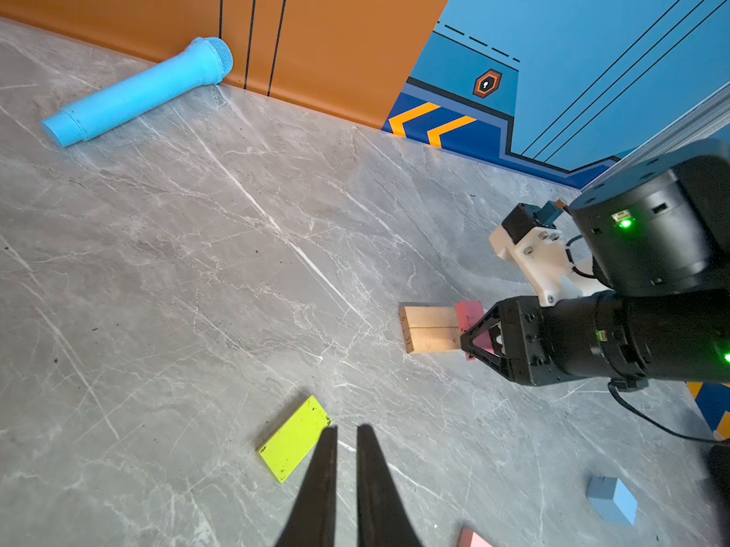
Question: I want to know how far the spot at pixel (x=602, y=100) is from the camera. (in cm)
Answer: roughly 59 centimetres

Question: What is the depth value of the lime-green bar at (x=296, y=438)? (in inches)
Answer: roughly 10 inches

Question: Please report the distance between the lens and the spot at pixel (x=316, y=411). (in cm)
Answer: roughly 27 centimetres

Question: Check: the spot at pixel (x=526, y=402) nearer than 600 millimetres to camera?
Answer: yes

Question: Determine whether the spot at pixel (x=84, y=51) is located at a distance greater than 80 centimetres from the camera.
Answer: no

